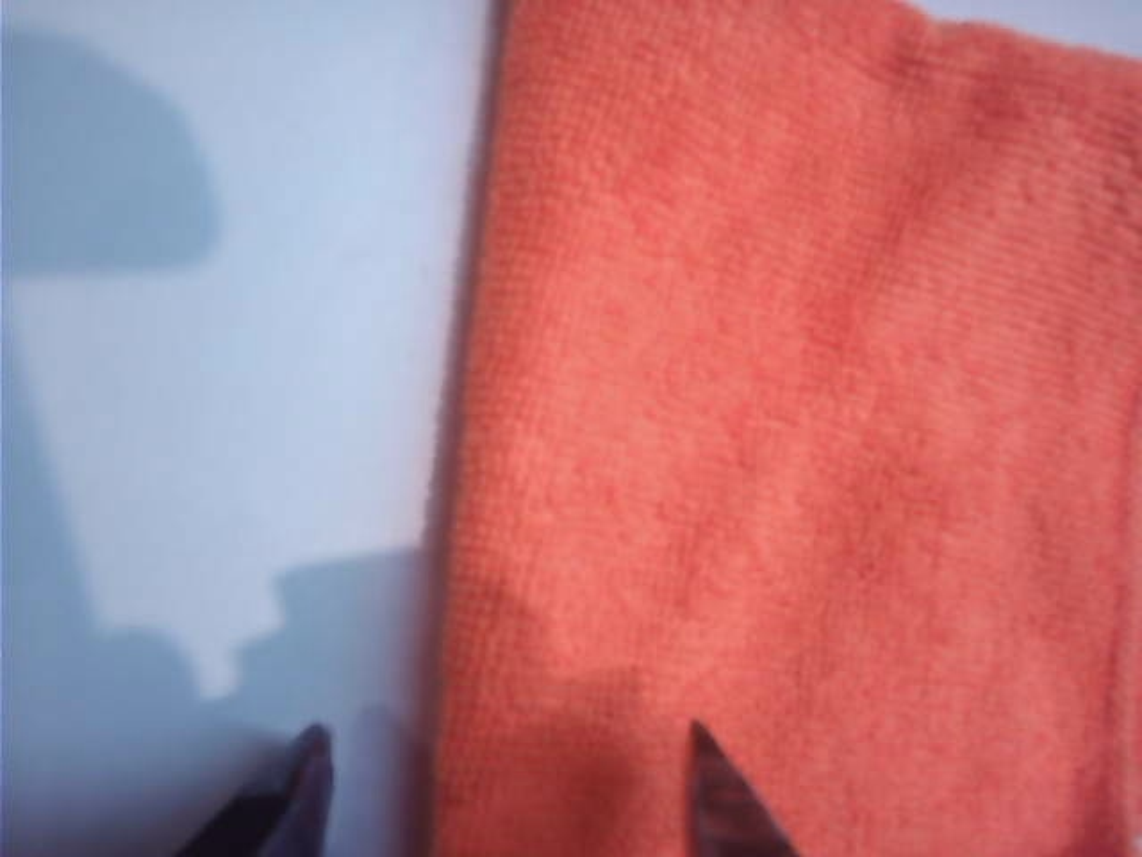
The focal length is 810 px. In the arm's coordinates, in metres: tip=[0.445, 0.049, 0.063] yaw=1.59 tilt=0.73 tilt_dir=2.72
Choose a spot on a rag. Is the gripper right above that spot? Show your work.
Rag: pixel (805, 445)
Where the gripper would land: (480, 732)
Offset right in the image ≈ 0.049 m
Offset up in the image ≈ 0.041 m
Image right, in the arm's axes = (cos(yaw), sin(yaw)) = (cos(1.59), sin(1.59)) = (-0.019, 1.000)
Image up, in the arm's axes = (-sin(yaw), cos(yaw)) = (-1.000, -0.019)
Move = offset right × image right + offset up × image up = 0.049 × (-0.019, 1.000) + 0.041 × (-1.000, -0.019) = (-0.042, 0.048) m
Goal = tip + move = (0.445, 0.049) + (-0.042, 0.048) = (0.403, 0.097) m
Distance to move = √((-0.042)² + 0.048²) = 0.064 m
Lined up (within 0.02 m)? 0.064 ≥ 0.02, so no
